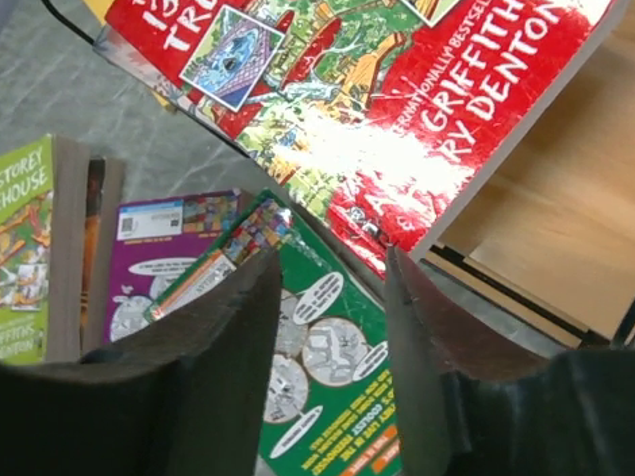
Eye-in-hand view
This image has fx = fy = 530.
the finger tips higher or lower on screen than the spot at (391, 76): lower
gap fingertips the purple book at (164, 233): 325 mm
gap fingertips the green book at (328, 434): 241 mm
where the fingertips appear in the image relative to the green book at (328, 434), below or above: above
